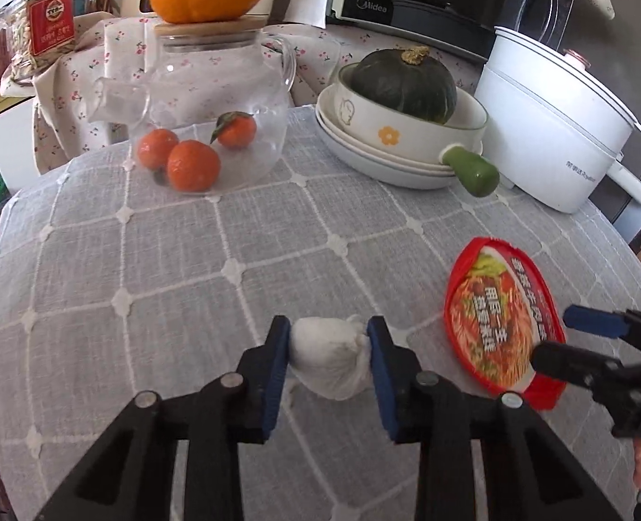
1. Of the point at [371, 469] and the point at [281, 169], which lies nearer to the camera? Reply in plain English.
The point at [371, 469] is closer.
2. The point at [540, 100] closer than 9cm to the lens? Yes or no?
No
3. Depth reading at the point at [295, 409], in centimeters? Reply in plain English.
Approximately 12.2cm.
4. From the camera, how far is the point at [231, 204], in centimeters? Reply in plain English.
I'd say 20.0cm.
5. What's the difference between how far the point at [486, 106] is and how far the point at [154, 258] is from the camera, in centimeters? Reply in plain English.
That's about 11.4cm.
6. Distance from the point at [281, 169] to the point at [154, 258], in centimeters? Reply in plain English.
I get 12.8cm.
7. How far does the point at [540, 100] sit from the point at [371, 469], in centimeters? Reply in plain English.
Straight line: 34.5cm.
